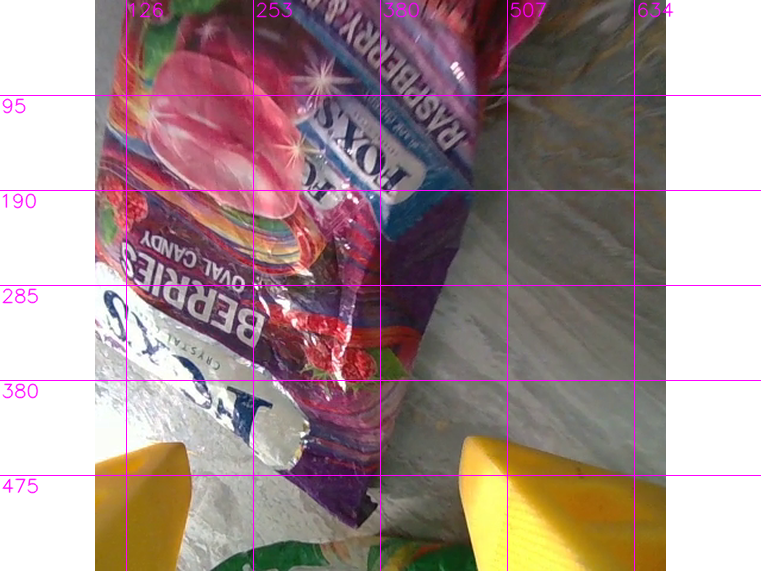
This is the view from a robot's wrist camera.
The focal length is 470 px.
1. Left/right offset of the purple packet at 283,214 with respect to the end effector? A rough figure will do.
left: 1 centimeter
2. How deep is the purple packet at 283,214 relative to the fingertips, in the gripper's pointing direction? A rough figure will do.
about 4 centimeters
